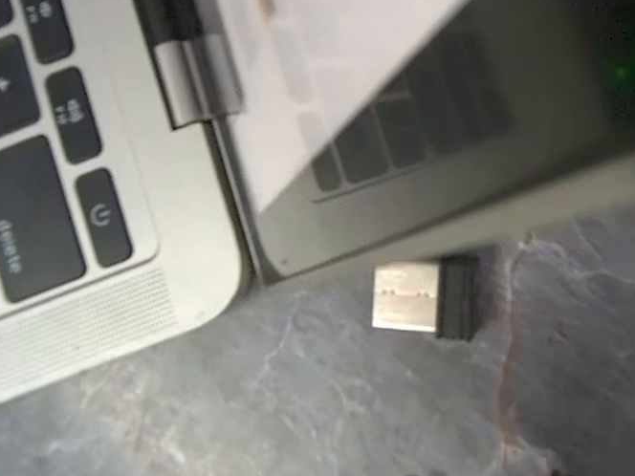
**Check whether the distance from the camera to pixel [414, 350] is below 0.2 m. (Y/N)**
Y

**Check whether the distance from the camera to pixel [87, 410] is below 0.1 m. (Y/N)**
N

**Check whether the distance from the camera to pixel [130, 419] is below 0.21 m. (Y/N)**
Y

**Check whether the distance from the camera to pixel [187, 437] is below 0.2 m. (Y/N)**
Y

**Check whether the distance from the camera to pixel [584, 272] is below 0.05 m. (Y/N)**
N

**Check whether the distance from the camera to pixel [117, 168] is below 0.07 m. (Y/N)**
N

